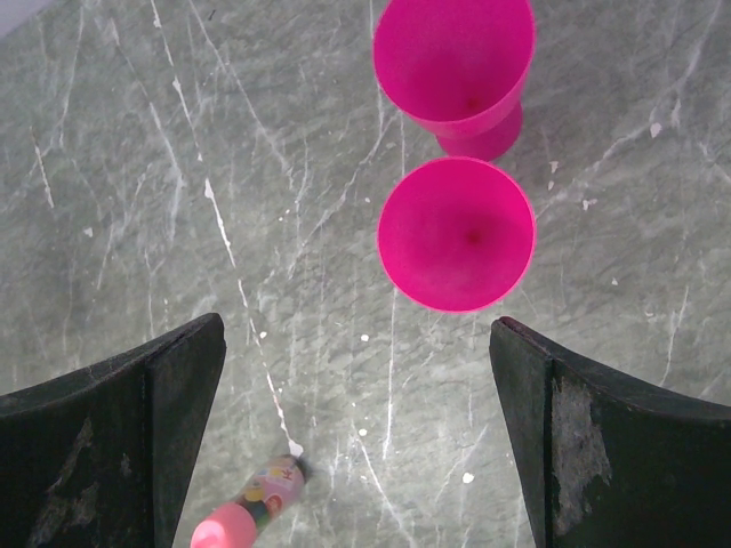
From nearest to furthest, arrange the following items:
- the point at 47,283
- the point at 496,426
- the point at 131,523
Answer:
the point at 131,523, the point at 496,426, the point at 47,283

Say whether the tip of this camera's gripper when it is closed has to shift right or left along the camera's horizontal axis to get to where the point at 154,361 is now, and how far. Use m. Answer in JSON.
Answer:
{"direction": "left", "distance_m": 0.046}

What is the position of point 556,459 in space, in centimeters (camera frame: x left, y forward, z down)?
(-4.1, 10.0, 4.2)

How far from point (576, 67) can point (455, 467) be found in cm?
36.2

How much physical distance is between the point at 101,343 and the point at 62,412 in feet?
1.811

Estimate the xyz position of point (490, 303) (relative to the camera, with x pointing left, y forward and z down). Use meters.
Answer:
(-0.061, 0.233, 0.017)

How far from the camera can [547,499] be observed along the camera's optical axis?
0.343ft

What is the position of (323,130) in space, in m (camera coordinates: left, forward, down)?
(0.048, 0.431, -0.135)

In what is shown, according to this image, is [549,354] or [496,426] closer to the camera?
[549,354]

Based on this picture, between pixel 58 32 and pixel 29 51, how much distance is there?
5.2 centimetres

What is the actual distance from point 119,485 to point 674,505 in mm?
95

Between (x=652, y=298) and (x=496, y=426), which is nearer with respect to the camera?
(x=652, y=298)

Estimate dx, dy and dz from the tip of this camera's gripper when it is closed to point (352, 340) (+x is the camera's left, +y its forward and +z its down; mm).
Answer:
(18, 288, 51)

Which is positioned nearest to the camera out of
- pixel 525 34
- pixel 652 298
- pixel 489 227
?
pixel 525 34

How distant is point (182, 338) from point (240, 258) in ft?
1.204

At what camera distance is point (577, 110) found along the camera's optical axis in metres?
0.363

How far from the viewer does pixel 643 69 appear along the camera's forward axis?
34.6 centimetres

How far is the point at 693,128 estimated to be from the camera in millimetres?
339

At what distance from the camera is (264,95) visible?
448 millimetres

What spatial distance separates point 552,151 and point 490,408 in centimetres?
22.8

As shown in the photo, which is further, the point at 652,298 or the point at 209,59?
the point at 209,59

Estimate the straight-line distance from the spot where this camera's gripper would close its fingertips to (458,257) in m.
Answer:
0.196

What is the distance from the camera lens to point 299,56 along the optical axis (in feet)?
1.422

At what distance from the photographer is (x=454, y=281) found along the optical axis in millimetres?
295

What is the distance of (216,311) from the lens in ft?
1.586

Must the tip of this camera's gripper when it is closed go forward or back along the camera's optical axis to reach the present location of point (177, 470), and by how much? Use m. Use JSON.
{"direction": "back", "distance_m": 0.038}

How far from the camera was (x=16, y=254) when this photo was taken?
0.572 metres
